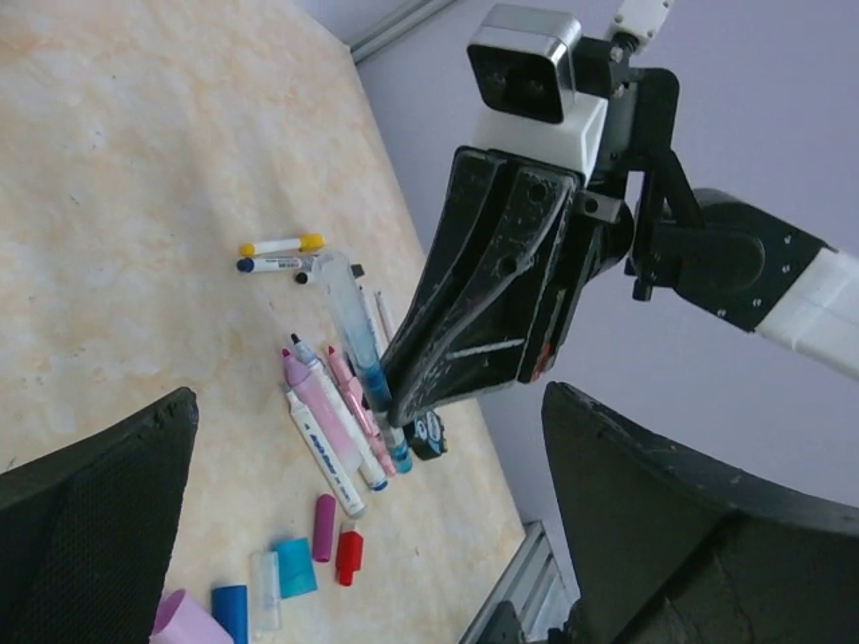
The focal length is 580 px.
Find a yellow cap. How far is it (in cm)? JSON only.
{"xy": [310, 240], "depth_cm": 49.5}
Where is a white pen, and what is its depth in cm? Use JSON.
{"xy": [337, 479], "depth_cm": 40.7}
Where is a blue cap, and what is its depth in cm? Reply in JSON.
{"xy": [294, 553], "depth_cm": 33.6}
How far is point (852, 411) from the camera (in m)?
0.62
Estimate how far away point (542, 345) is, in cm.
27.0
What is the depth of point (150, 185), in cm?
36.3
